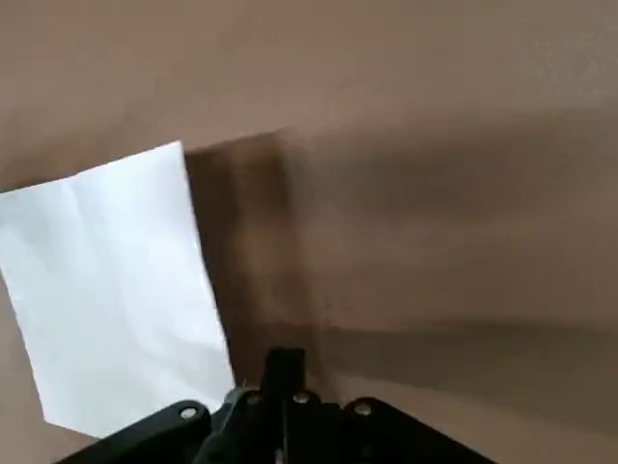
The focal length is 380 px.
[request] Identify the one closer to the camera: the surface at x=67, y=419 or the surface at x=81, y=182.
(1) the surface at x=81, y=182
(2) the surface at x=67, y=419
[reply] (1)
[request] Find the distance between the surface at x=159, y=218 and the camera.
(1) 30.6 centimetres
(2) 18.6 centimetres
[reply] (2)
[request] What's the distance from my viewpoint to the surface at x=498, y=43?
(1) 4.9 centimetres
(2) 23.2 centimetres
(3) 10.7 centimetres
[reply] (3)
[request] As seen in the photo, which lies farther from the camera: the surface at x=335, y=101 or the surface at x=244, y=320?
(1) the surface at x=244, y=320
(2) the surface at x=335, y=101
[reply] (1)
